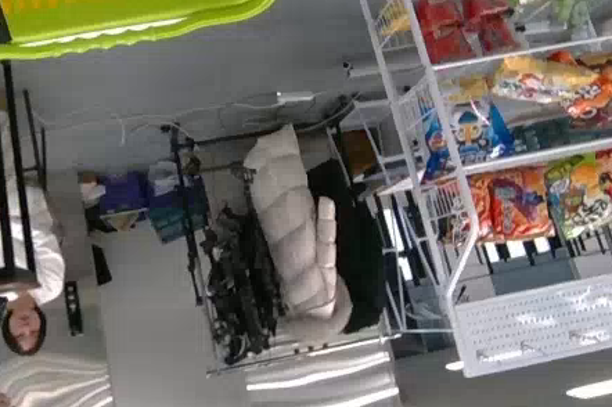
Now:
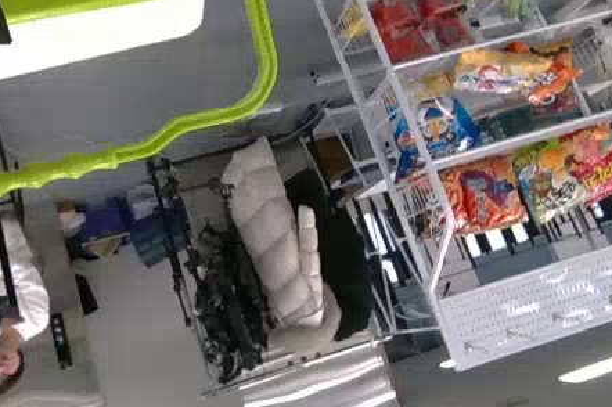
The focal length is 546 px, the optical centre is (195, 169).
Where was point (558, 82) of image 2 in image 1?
[601, 96]
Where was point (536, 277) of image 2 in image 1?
[556, 292]
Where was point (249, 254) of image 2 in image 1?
[266, 240]
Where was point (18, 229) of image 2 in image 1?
[40, 195]
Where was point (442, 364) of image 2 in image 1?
[448, 366]
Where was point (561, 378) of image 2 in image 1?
[568, 393]
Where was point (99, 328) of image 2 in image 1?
[111, 299]
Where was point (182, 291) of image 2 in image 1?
[195, 270]
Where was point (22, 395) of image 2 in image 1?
[32, 356]
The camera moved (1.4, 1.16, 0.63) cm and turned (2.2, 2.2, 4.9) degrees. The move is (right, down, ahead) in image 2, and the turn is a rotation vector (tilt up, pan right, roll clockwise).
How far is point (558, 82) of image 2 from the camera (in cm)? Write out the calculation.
In image 1: (601, 96)
Lens distortion: small
With the camera's turn undone = (601, 96) rotated by (-2.2, -2.2, -4.9) degrees = (561, 87)
Disparity in y = 87 − 82 = 5 px, too small to triangulate
Estimated depth ≈ 157.1 cm
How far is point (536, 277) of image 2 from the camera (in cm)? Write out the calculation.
In image 1: (556, 292)
Lens distortion: small
With the camera's turn undone = (556, 292) rotated by (-2.2, -2.2, -4.9) degrees = (539, 281)
Disparity in y = 281 − 277 = 4 px, too small to triangulate
Estimated depth ≈ 154.0 cm
